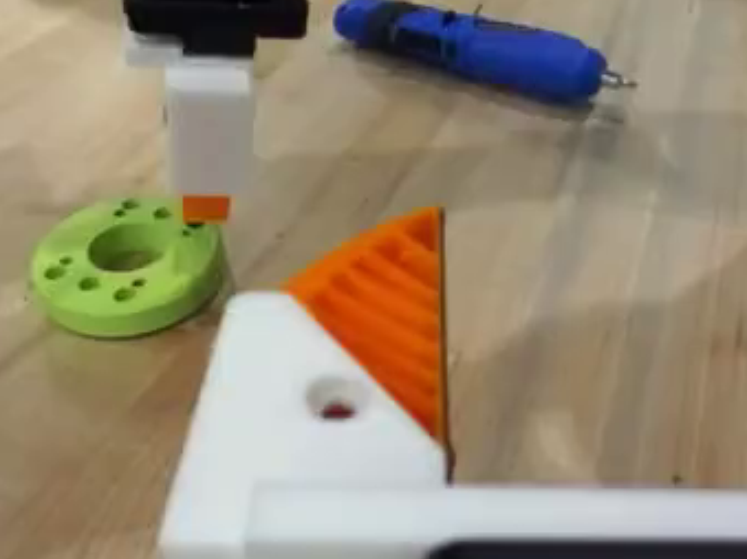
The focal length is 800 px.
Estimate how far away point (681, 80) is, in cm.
60.5
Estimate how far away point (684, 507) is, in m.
0.104
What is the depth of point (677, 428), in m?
0.350
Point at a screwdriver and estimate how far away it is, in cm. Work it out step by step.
Pixel: (532, 62)
Edges: (335, 13), (632, 87)
Span in the image = √((632 - 335)² + (87 - 13)²) = 306 px
Actual span ≈ 22.8 cm
Depth = focal length · actual span / span in the image = 800 · 22.8 / 306 = 59.6 cm
